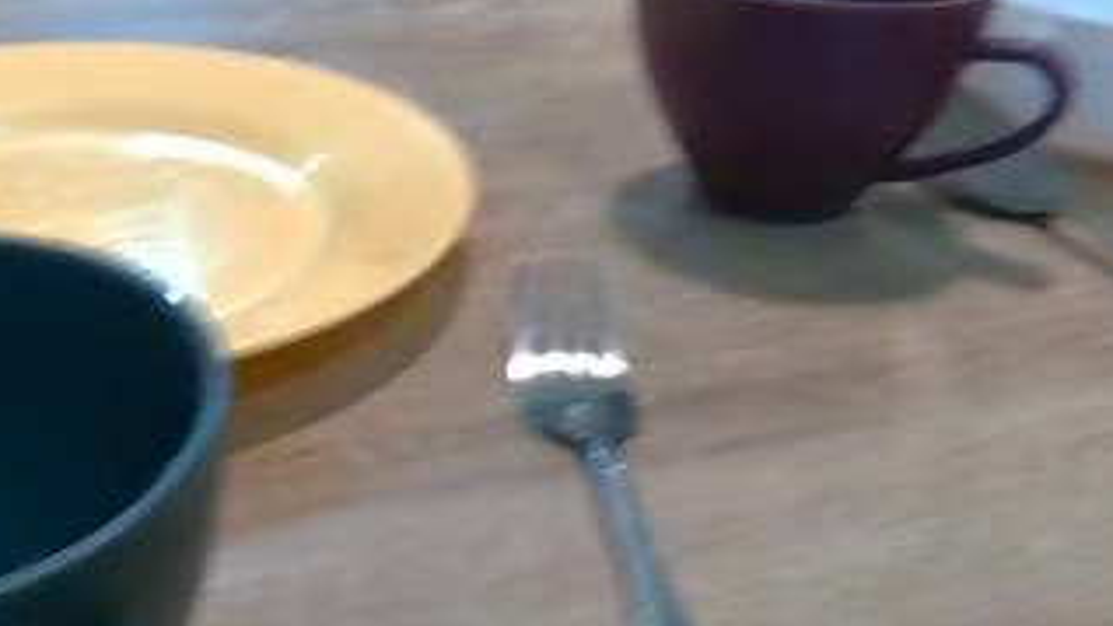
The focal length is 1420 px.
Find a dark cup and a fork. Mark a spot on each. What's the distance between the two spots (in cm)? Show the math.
Dark cup: pixel (806, 47), depth ~ 35.1 cm
Fork: pixel (565, 361), depth ~ 33.0 cm
Offset across the image ~ 10.1 cm
Depth offset = 35.1 - 33.0 = 2.1 cm
Distance = sqrt(offset across the image**2 + depth offset**2) = sqrt(10.1**2 + 2.1**2) = 10.3 cm
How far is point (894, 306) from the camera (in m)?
0.37
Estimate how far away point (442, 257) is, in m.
0.34
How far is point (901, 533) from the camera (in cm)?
28.4
